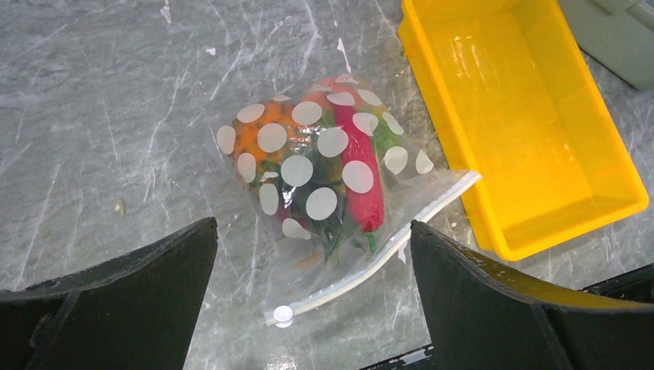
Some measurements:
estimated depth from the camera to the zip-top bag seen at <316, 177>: 0.294 m
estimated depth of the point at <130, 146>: 0.394 m
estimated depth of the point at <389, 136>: 0.329 m
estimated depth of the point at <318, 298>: 0.278 m
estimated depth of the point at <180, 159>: 0.402 m
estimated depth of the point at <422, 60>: 0.451 m
